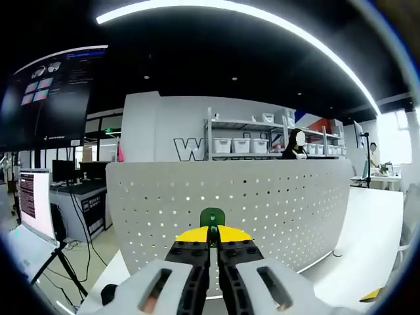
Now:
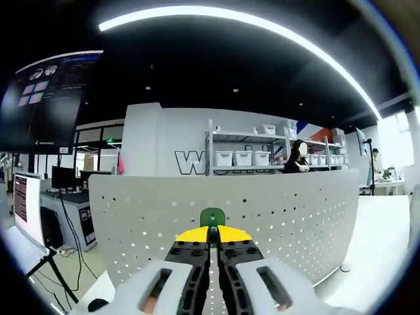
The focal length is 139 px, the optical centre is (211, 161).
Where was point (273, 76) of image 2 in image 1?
[273, 66]
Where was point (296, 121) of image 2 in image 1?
[295, 110]
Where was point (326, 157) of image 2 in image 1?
[323, 147]
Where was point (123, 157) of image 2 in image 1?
[122, 146]
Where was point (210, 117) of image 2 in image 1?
[208, 105]
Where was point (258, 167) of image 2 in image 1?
[256, 154]
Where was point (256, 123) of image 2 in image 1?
[255, 111]
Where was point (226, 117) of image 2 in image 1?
[224, 104]
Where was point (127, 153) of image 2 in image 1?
[126, 143]
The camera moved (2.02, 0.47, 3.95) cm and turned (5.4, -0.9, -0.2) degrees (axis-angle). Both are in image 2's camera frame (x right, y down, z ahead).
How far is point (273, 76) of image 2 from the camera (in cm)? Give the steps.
Same point in image 1: (273, 66)
Lens distortion: too large to triangulate
Estimated depth ≈ 198.6 cm
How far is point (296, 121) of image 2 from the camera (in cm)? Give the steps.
Same point in image 1: (295, 110)
Lens distortion: too large to triangulate
Estimated depth ≈ 318.6 cm
